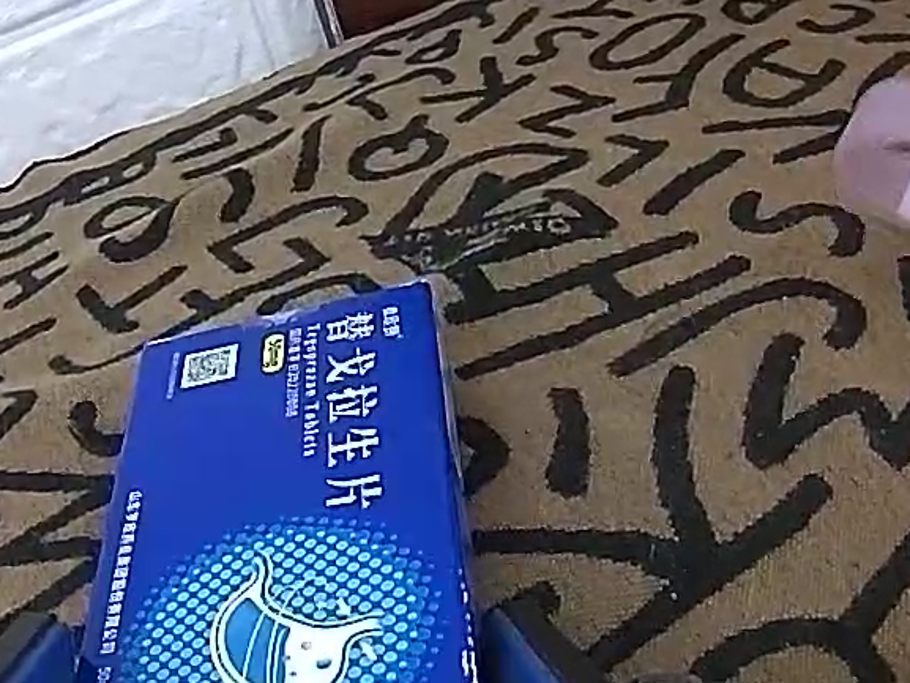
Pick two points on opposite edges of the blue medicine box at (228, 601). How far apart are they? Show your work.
Real size: about 5.0 cm
Endpoints: (83, 616), (471, 578)
Apparent size = sqrt((471 - 83)^2 + (616 - 578)^2) = 390 px
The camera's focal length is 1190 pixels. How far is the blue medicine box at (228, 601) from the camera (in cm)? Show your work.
Depth = focal length * real size / apparent size = 1190 * 5.0 / 390 = 15.3 cm
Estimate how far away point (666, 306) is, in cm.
19.9
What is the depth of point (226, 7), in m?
0.404
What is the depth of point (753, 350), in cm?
18.2
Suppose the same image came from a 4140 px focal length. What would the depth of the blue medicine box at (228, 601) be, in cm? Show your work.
Depth = focal length * real size / apparent size = 4140 * 5.0 / 390 = 53.1 cm
